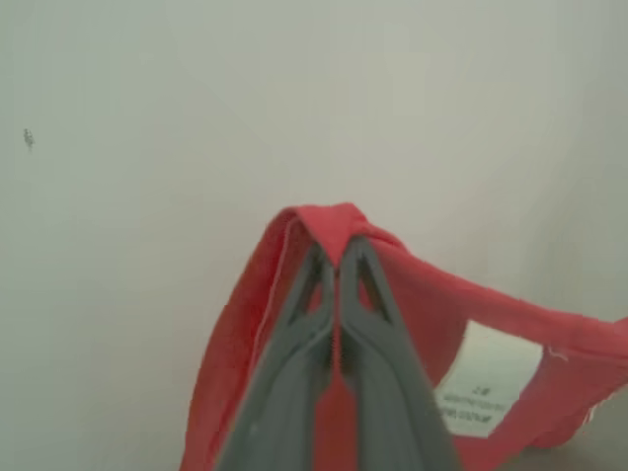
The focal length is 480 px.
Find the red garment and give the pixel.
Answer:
(566, 338)

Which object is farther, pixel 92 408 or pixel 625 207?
pixel 625 207

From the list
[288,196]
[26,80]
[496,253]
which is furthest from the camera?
[496,253]

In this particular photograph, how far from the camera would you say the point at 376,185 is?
41.0 centimetres

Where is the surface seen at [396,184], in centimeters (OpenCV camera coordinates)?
(7.4, -4.6, 42.3)

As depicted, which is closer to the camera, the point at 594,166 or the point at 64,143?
the point at 64,143

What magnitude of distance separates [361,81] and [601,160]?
0.40 m

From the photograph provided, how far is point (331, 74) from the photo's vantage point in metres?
0.35

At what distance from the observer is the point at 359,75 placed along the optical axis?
36.0 centimetres

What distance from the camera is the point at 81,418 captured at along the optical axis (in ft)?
1.11

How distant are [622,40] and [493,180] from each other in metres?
0.23

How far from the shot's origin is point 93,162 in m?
0.28

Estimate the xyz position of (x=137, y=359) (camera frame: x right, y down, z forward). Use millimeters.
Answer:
(-126, 90, 346)

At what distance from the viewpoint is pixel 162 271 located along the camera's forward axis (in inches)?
13.08

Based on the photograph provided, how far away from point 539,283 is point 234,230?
1.506ft

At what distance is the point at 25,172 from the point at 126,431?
208 millimetres

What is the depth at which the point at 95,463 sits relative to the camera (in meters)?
0.36

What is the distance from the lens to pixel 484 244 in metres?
0.53
